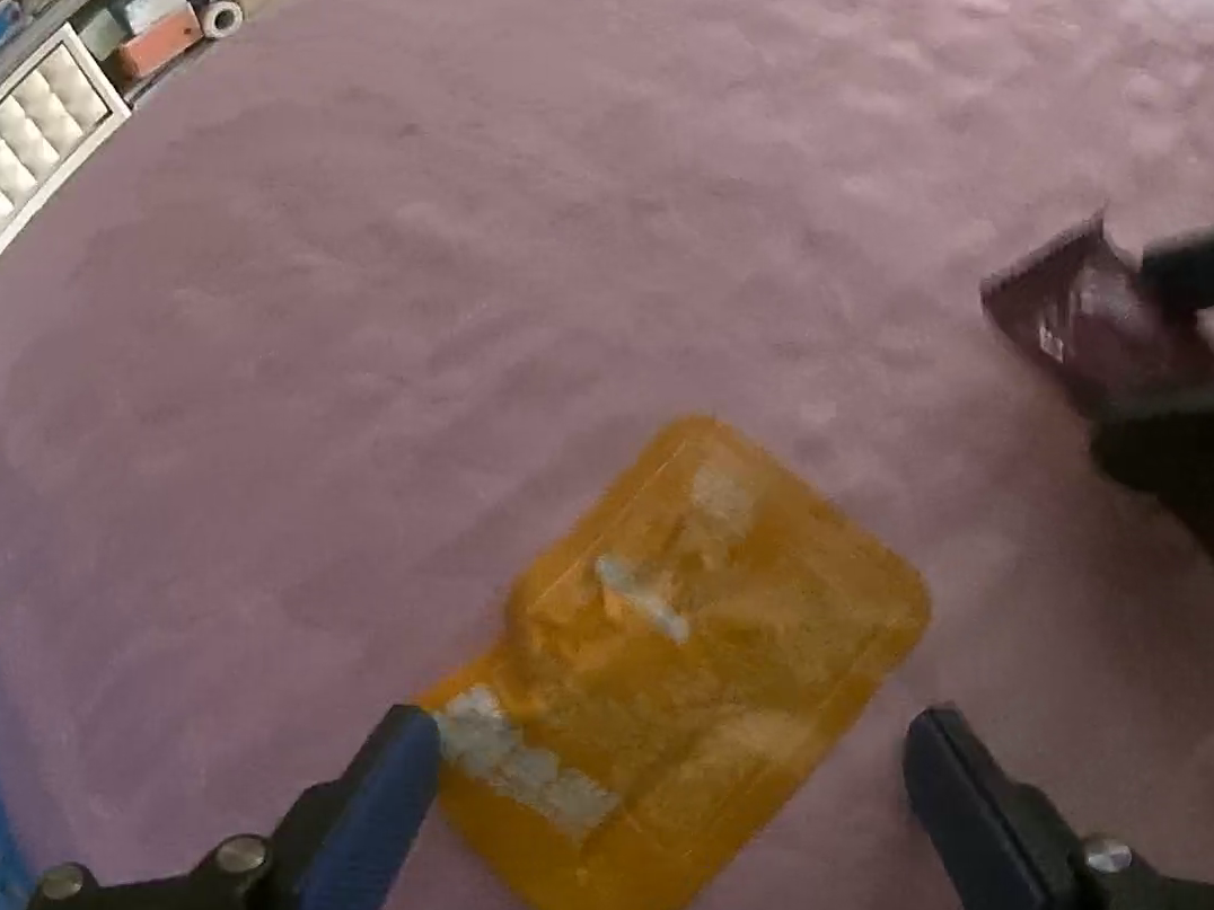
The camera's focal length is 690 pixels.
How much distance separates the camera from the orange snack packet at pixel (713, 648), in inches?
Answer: 4.8
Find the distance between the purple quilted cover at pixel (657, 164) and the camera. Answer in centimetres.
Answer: 16.8
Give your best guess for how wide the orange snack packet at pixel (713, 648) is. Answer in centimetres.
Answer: 6.5
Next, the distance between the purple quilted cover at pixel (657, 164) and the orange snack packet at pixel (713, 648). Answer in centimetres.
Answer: 12.8
